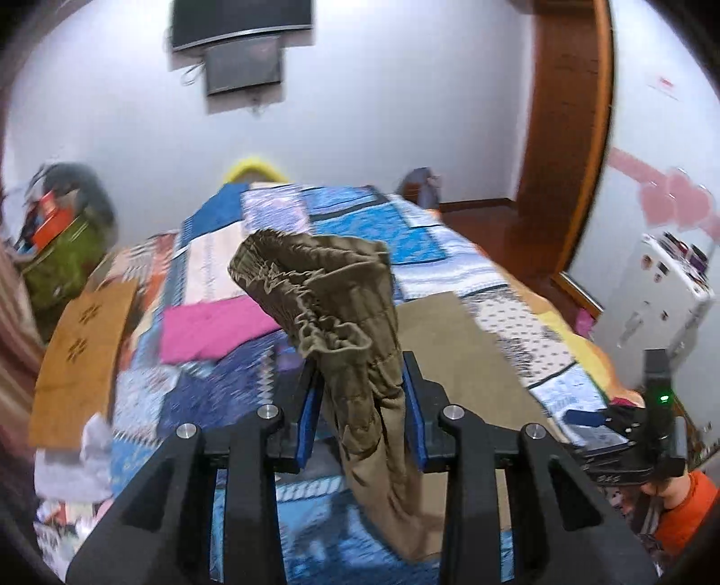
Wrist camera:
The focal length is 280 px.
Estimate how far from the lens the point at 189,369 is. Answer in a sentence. Relative to the camera, the point at 189,369 sits at a depth of 36.4cm.
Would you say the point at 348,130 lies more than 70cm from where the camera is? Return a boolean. True
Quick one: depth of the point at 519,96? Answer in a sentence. Seen from the camera, the point at 519,96 lies at a depth of 157.4cm.
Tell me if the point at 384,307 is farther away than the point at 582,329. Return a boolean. False
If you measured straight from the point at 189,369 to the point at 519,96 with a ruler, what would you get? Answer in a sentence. Going straight from the point at 189,369 to the point at 519,96 covers 262.0cm.
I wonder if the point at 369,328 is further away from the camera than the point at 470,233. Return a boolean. False
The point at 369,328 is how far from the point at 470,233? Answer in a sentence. The Euclidean distance from the point at 470,233 to the point at 369,328 measures 189.2cm.
